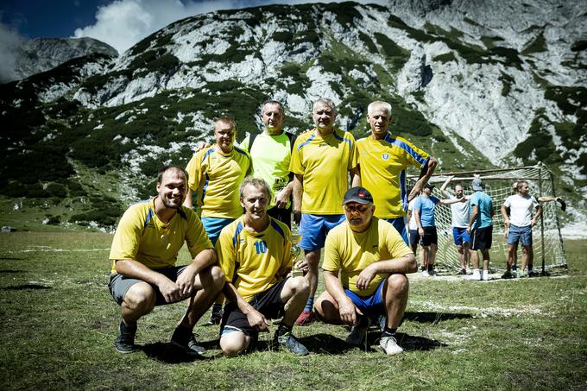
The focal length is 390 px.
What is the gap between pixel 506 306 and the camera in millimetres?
6340

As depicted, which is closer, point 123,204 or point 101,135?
point 123,204

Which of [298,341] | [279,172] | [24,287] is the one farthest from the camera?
[24,287]

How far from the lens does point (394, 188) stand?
5414mm

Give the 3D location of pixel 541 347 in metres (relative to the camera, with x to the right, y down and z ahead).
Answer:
(2.58, 1.58, 4.03)

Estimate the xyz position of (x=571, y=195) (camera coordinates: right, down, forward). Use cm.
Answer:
(4166, 0, 5806)

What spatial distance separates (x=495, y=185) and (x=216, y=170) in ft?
55.9

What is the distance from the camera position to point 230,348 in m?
3.75

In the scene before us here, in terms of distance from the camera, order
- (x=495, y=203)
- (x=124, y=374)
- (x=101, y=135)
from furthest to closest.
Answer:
1. (x=101, y=135)
2. (x=495, y=203)
3. (x=124, y=374)

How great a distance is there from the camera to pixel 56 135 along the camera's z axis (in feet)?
201

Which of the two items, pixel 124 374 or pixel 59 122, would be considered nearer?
pixel 124 374

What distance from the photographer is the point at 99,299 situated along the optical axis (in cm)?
684

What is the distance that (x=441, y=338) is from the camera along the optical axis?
14.8 feet

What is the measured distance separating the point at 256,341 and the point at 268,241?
105 cm

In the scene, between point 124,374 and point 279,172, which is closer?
point 124,374

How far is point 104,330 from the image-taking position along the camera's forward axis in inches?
191

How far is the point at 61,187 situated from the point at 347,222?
154 ft

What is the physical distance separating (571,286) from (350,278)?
6.75 m

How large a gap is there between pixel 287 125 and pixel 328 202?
61811mm

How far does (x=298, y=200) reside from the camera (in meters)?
5.65

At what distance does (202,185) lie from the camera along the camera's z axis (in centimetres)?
575

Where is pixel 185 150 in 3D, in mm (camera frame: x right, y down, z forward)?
(-15828, -6558, 56688)

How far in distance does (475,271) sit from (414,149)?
19.6 feet
